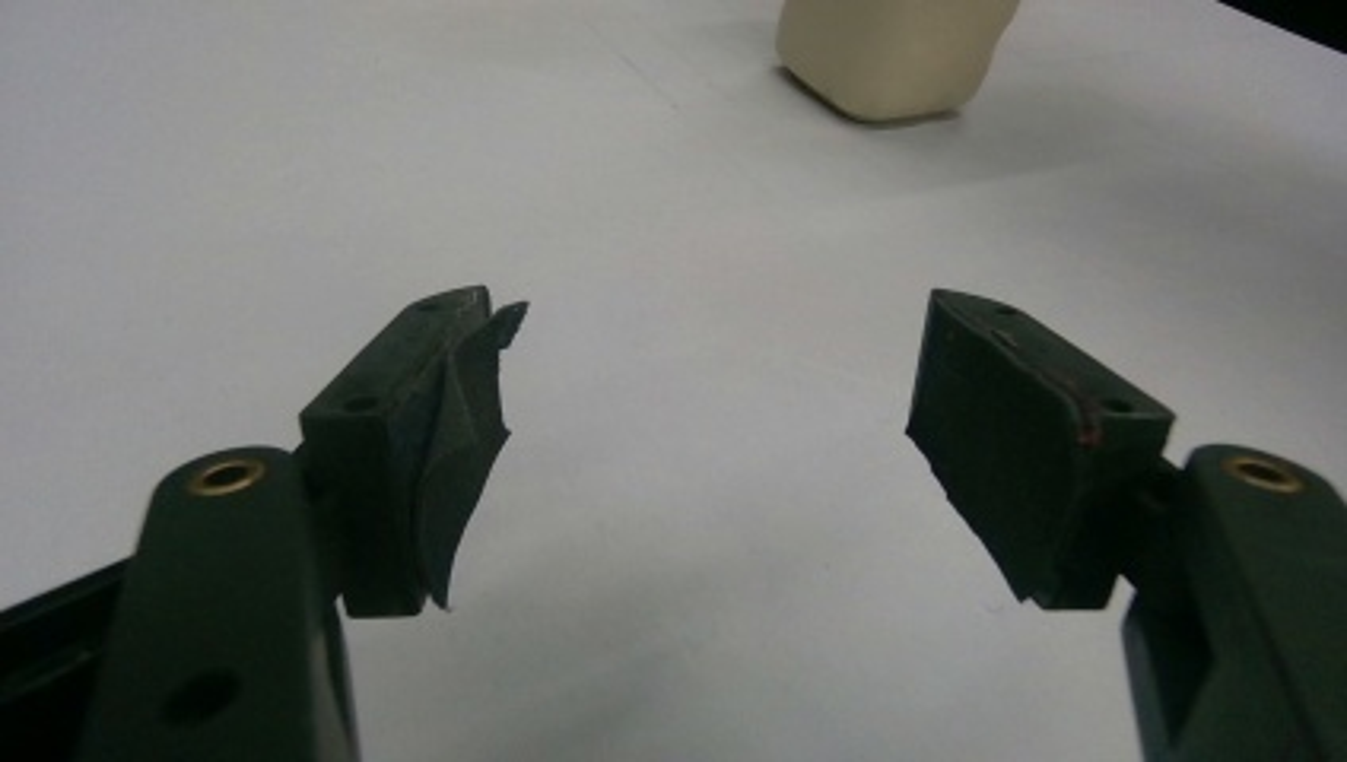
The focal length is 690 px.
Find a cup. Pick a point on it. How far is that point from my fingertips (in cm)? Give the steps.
Where the fingertips would meet: at (704, 351), depth ≈ 10.8 cm
Cup: at (897, 52), depth ≈ 28.1 cm
Forward = object depth − fingertip depth = 28.1 − 10.8 = 17.3 cm
Right of the fingertips ≈ 8.7 cm
Down from the fingertips ≈ -13.0 cm
Total distance = √(forward² + right² + down²) = √(17.3² + 8.7² + (-13.0)²) = 23.3 cm
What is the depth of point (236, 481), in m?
0.074
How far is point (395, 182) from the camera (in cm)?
23.6
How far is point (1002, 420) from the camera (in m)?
0.088
